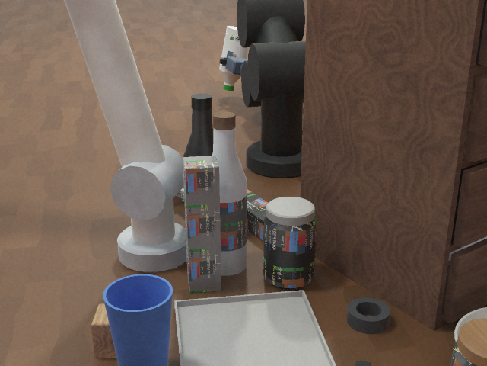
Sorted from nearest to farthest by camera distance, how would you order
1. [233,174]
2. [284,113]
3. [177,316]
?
1. [177,316]
2. [233,174]
3. [284,113]

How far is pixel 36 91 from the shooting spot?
186.1 cm

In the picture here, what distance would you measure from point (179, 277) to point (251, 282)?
0.10 metres

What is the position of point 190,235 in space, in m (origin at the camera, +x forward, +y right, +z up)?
(0.872, -0.070, -0.069)

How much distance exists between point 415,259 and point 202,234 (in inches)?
10.84

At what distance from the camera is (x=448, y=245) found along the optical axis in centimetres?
78.5

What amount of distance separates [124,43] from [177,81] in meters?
1.08

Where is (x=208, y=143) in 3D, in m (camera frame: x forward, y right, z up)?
(0.980, -0.051, 0.058)

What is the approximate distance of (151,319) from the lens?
0.69 m

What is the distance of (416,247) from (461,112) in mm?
188

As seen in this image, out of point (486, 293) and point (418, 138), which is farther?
point (486, 293)

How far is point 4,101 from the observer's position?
1771mm

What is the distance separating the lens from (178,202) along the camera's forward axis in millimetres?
1167

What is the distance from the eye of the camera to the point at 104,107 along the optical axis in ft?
2.95

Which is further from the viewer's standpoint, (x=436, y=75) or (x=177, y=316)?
(x=177, y=316)

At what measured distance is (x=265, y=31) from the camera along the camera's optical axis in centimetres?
126.7

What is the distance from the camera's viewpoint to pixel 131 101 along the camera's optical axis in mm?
890

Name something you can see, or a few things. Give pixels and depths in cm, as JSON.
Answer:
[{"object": "box", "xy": [202, 223], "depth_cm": 86.8}]
